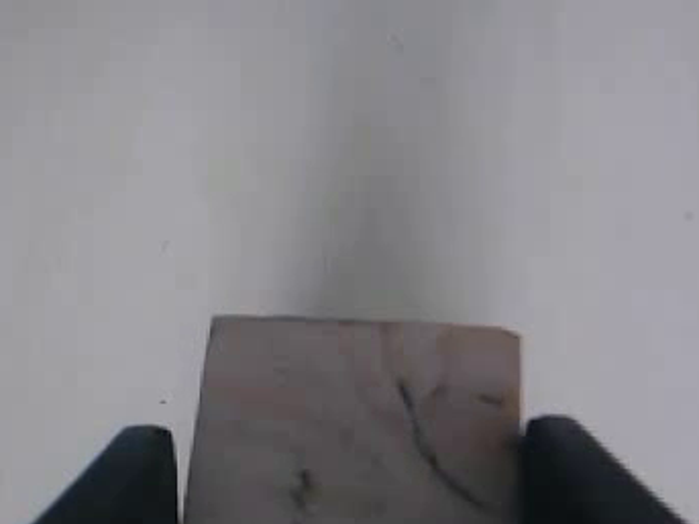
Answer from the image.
Find the difference in distance from the camera, pixel (697, 15) versus pixel (284, 347). Use cm. Number only. 36.8
Quick one: depth of pixel (579, 376) in cm? Number only. 39.7
Depth of pixel (412, 245) from the viewer in cm? Number only. 42.1
Which one is less deep in the scene, pixel (278, 11) or pixel (149, 266)? pixel (149, 266)
